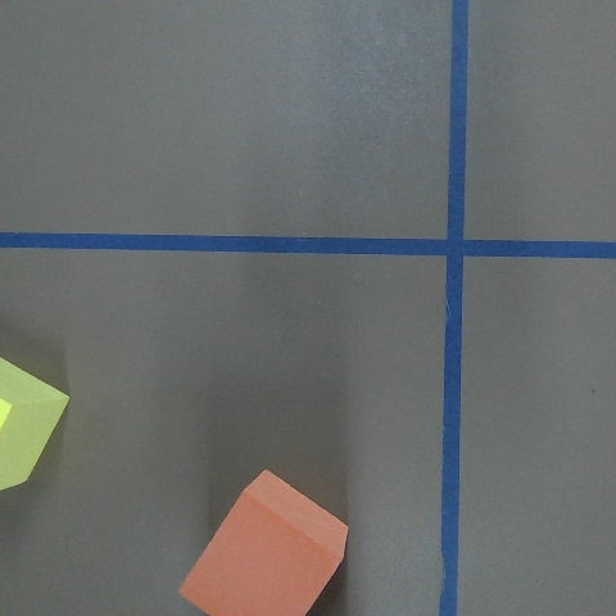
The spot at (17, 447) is 2.9cm above the table.
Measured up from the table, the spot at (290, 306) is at 0.0cm.
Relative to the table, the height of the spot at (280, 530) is 6.2cm.
